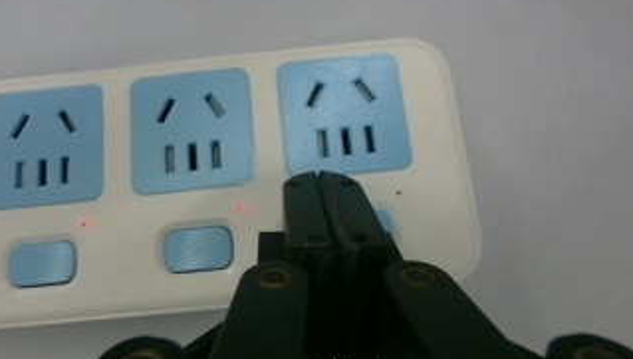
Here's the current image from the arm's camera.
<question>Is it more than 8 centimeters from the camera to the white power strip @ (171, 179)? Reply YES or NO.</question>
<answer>YES.</answer>
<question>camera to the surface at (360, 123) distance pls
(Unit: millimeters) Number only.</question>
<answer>122</answer>
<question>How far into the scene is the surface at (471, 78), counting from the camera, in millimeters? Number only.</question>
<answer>160</answer>
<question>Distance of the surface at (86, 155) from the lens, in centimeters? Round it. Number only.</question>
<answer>12</answer>
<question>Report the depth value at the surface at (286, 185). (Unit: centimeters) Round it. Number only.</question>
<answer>11</answer>
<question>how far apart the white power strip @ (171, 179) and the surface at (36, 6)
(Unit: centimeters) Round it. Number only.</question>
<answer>11</answer>
